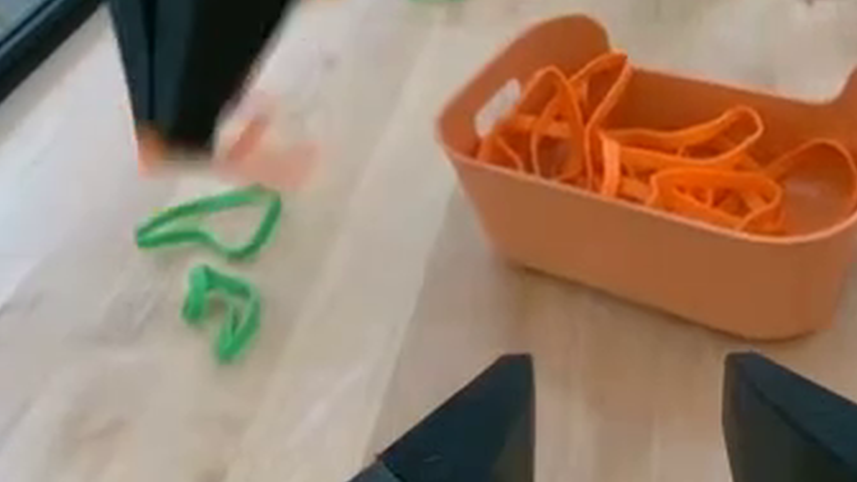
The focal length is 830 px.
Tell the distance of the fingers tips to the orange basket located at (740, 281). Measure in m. 0.151 m.
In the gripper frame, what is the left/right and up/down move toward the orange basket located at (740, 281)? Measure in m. Right: 0.047 m; down: 0.037 m.
